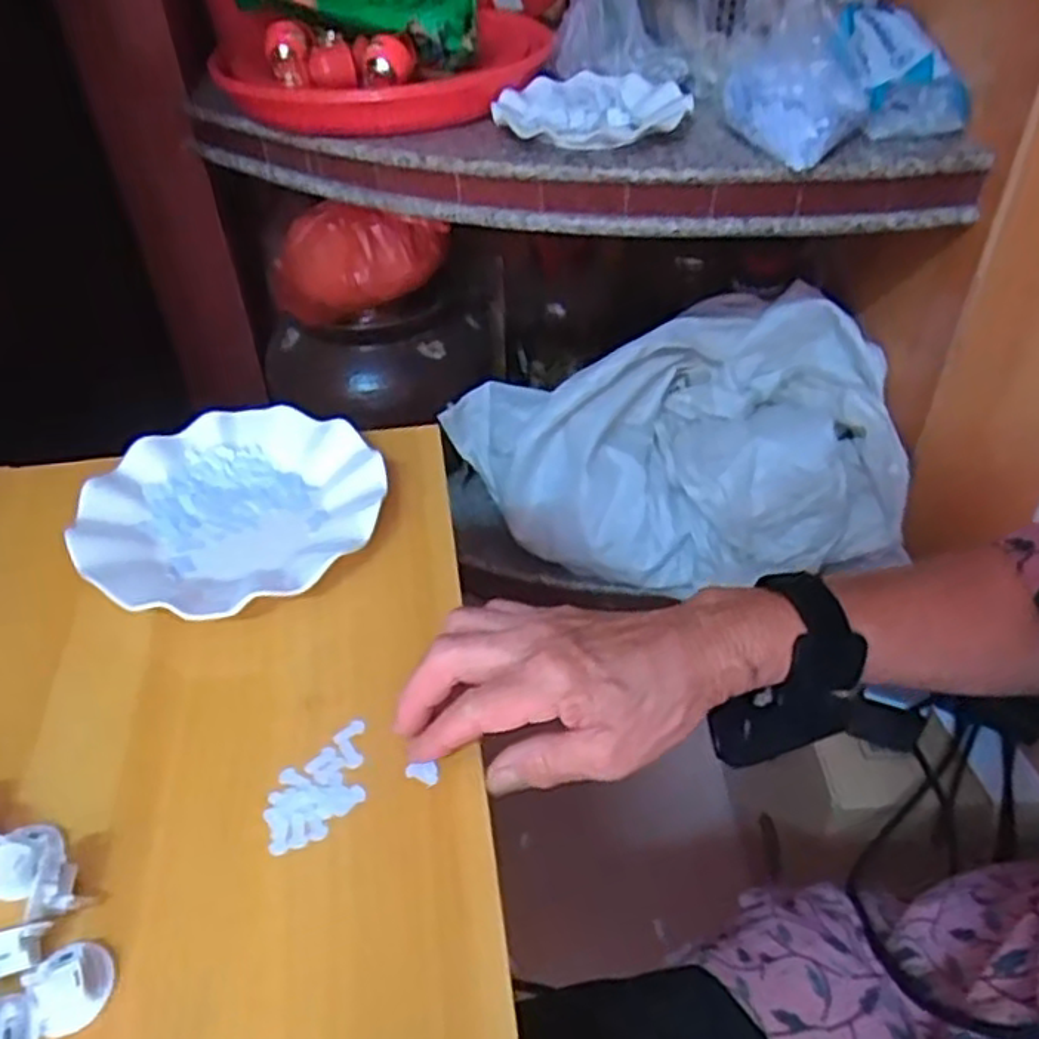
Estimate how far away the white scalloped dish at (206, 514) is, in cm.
54.0
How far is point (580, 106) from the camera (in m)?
0.811
